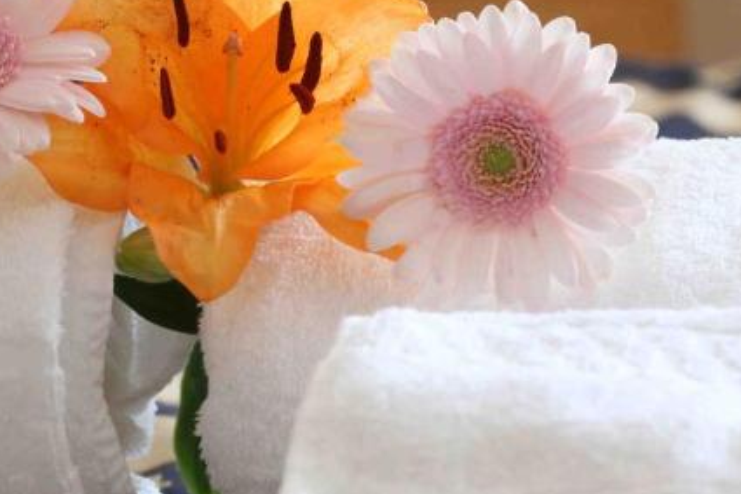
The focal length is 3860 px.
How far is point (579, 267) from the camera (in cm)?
122.2
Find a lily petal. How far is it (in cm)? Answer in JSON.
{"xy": [204, 227], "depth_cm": 124.4}
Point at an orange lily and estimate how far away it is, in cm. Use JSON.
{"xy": [224, 89], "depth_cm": 126.5}
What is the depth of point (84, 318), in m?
1.244
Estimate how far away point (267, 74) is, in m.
1.264
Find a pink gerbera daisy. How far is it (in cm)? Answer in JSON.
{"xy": [499, 157], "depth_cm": 122.2}
